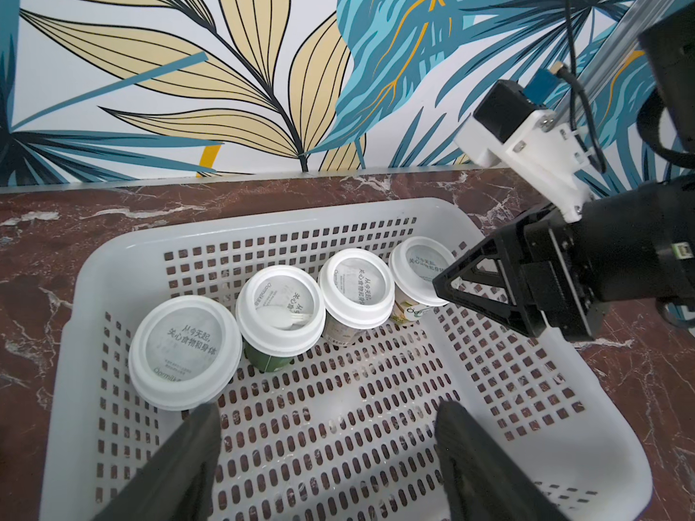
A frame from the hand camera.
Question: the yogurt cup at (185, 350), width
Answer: Roughly 7.0 centimeters.

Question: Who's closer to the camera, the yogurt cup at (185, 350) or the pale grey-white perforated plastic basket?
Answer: The yogurt cup.

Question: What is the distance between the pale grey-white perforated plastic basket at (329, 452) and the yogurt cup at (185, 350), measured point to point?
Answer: Roughly 14.6 centimeters.

